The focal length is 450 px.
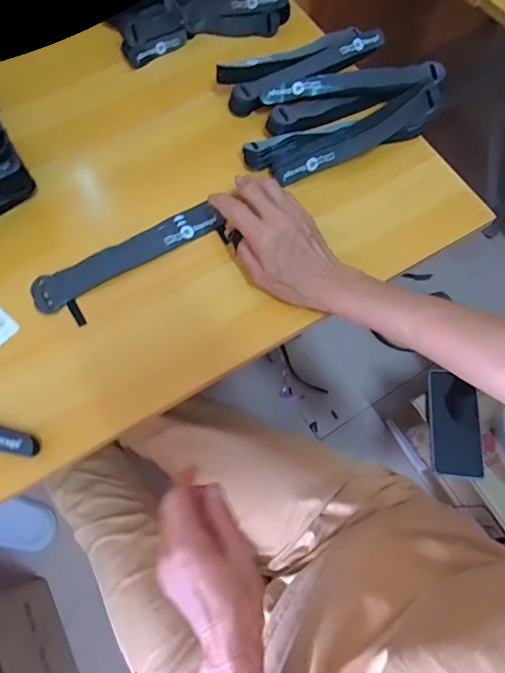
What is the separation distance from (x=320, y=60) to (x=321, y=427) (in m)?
0.624

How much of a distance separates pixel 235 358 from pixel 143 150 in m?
0.454

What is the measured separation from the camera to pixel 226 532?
34.2 cm

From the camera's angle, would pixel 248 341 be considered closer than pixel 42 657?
Yes

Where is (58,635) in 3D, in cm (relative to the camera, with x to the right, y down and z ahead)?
(-31.7, 49.0, 74.0)

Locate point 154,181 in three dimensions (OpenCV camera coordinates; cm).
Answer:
(-16.1, -25.6, 74.6)

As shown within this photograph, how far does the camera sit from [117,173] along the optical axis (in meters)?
0.734

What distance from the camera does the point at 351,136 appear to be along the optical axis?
1.554ft

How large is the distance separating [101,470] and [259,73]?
0.498 meters

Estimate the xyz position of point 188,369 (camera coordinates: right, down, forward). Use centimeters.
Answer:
(-6.2, 3.2, 43.6)

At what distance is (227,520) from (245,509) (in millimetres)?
146

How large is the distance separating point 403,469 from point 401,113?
63.9 centimetres

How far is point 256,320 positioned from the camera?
1.455 ft

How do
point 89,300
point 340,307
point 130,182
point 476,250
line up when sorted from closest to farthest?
point 340,307
point 89,300
point 130,182
point 476,250

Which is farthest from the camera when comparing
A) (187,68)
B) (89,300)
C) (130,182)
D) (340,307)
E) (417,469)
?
(417,469)

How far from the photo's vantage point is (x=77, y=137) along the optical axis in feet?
2.269

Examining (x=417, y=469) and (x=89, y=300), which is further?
(x=417, y=469)

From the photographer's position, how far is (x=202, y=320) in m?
0.443

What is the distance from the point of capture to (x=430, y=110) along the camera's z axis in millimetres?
485

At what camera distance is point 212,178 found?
74.4cm

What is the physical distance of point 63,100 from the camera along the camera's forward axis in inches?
26.05

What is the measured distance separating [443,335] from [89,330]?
0.309 m

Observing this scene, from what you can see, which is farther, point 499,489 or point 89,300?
point 499,489
